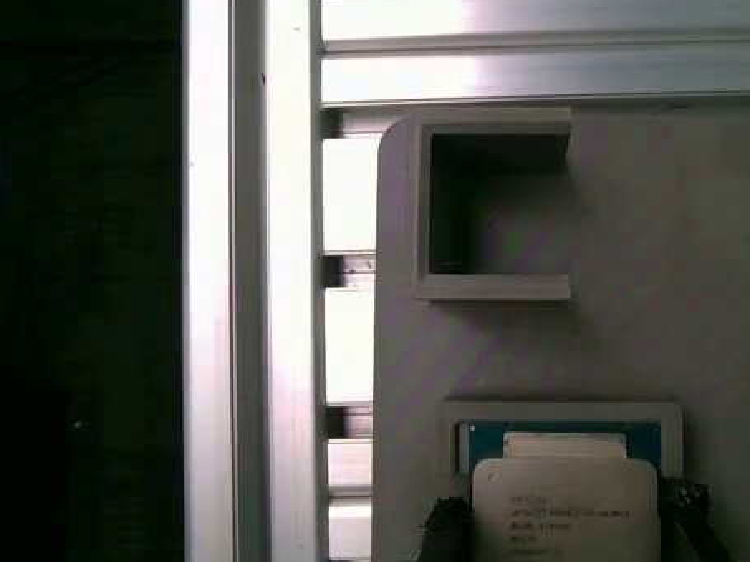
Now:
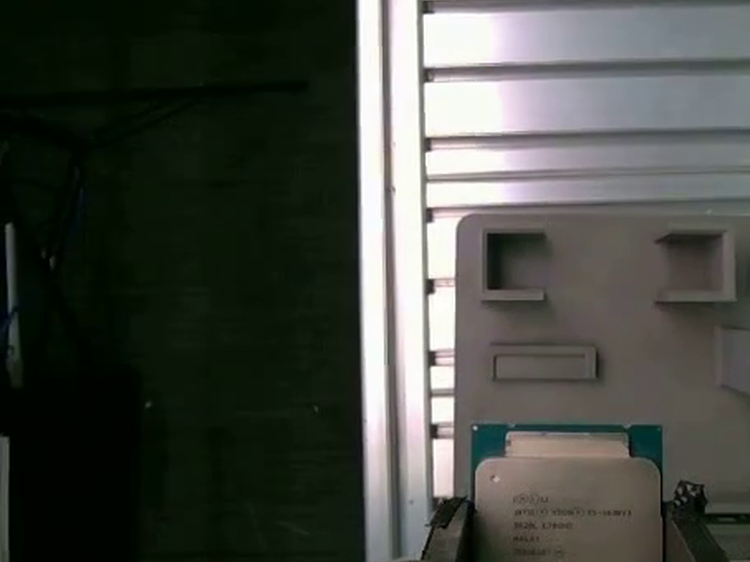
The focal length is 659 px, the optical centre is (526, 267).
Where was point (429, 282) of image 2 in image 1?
[326, 257]
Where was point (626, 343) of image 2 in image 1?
[740, 391]
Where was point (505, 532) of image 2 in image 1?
moved
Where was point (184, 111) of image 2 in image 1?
[123, 77]
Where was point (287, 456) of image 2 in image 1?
hidden
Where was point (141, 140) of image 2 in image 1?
[72, 110]
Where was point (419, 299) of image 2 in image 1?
[303, 295]
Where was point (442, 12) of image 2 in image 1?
out of view
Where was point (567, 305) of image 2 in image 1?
[613, 309]
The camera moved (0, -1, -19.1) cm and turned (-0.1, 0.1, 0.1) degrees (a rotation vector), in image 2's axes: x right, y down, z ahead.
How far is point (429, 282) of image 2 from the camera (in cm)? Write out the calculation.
Match in image 1: (326, 257)
Lens distortion: small
With the camera's turn undone = (326, 257) rotated by (0.1, -0.1, -0.1) degrees = (325, 256)
Parallax in x = 325 - 429 = -104 px
Pixels from centre = 325 - 526 = -201 px
Depth = (focal length * move right - pixels from centre * move ahead) / parallax = (659 * 0 - (-201) * (-19.1)) / (-104) = (0 - 3839.1) / (-104) = -3839.1 / (-104) = 36.9 cm
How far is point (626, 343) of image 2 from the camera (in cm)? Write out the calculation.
Match in image 1: (740, 391)
Lens distortion: small
With the camera's turn undone = (740, 391) rotated by (0.1, -0.1, -0.1) degrees = (739, 389)
Parallax in x = 739 - 626 = 113 px
Pixels from centre = 739 - 526 = 213 px
Depth = (focal length * move right - pixels from centre * move ahead) / parallax = (659 * 0 - 213 * (-19.1)) / 113 = (0 - (-4068.3)) / 113 = 4068.3 / 113 = 36.0 cm
